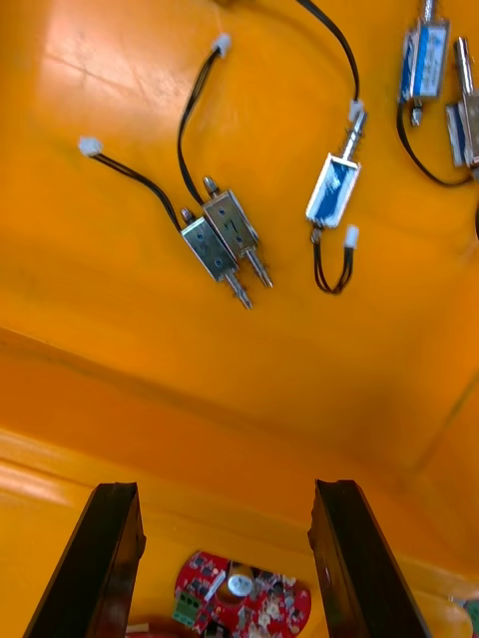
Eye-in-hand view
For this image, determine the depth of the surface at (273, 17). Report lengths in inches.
~6.6 inches
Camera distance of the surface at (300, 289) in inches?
~8.1 inches
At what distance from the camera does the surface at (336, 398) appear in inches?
~9.0 inches
